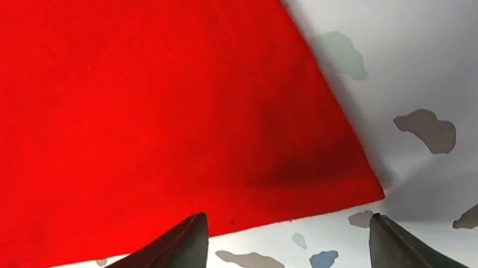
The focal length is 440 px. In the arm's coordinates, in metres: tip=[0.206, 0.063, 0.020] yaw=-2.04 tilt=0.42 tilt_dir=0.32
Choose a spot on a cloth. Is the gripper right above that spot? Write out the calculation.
Cloth: pixel (126, 83)
Where the gripper would land: (298, 199)
Gap right in the image ≈ -0.063 m
Gap up in the image ≈ 0.039 m
Image right, in the arm's axes = (cos(yaw), sin(yaw)) = (cos(-2.04), sin(-2.04)) = (-0.452, -0.892)
Image up, in the arm's axes = (-sin(yaw), cos(yaw)) = (0.892, -0.452)
Move = gap right × image right + gap up × image up = -0.063 × (-0.452, -0.892) + 0.039 × (0.892, -0.452) = (0.063, 0.039) m
New position = tip + move = (0.206, 0.063) + (0.063, 0.039) = (0.269, 0.102) m
Distance to move = √(0.063² + 0.039²) = 0.074 m
Lined up (within 0.02 m)? 0.074 ≥ 0.02, so no
